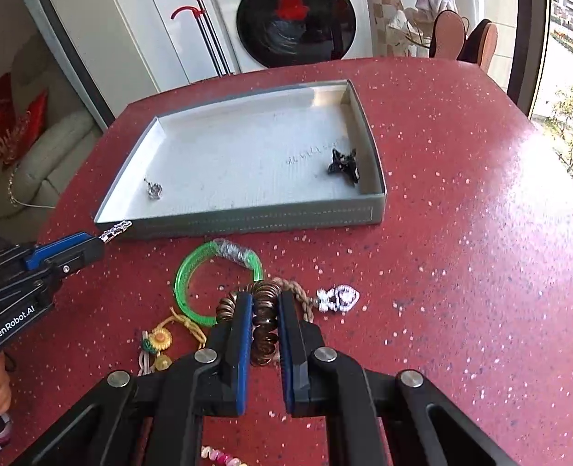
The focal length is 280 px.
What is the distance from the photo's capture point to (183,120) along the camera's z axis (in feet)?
1.24

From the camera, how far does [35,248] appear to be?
6.09 inches

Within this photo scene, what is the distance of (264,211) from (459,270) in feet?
0.54

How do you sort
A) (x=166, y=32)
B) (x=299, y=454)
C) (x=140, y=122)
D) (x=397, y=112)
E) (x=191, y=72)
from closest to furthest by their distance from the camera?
(x=299, y=454), (x=397, y=112), (x=140, y=122), (x=166, y=32), (x=191, y=72)

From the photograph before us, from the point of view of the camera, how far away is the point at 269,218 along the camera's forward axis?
0.756ft

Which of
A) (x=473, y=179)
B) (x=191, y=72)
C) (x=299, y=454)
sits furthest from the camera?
(x=191, y=72)

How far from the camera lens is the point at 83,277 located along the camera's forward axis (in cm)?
25.8

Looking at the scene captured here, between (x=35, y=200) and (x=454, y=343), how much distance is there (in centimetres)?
126.2

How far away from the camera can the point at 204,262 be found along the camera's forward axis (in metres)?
0.24

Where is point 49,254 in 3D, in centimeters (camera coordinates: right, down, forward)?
(-17.7, 1.7, 15.8)

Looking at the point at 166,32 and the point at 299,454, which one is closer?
the point at 299,454

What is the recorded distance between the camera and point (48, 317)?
0.23m

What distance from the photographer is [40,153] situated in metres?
0.73

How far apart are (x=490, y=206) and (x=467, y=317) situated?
0.12 metres

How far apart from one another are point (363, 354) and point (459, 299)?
0.09 meters

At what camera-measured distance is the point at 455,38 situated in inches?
21.95

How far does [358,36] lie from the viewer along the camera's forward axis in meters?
0.97

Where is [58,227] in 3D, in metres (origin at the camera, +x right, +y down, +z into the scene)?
(-0.346, -0.008, 0.330)

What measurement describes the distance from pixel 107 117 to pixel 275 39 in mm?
798

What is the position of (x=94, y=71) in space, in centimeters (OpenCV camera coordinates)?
(-73.5, -63.8, 78.5)

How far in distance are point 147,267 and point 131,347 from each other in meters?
0.08

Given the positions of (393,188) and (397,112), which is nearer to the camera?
(393,188)

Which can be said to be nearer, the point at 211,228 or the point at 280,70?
the point at 211,228
